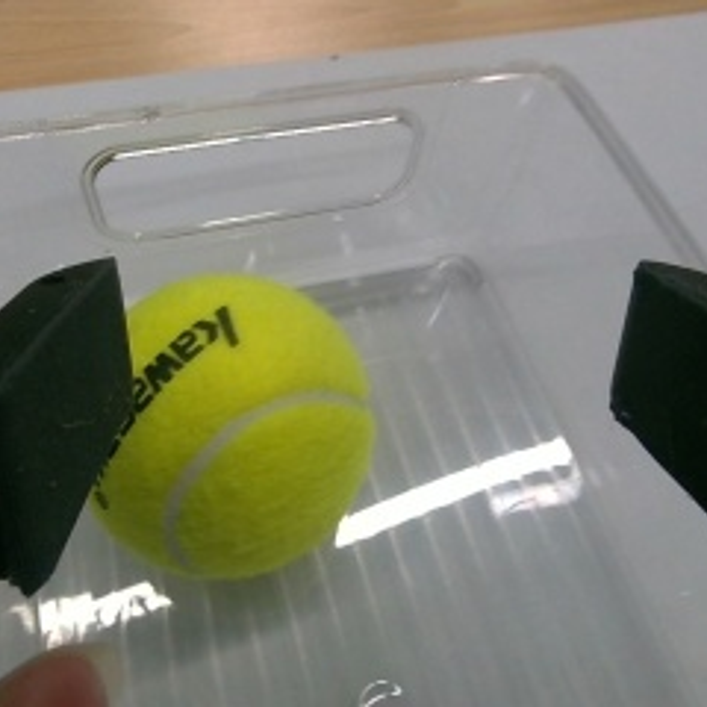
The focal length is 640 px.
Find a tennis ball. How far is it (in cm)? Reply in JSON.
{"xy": [234, 472], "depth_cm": 12.3}
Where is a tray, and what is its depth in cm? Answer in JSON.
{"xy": [360, 169], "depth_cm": 23.8}
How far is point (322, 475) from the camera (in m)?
0.132
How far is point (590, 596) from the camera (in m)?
0.167
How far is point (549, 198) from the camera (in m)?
0.185
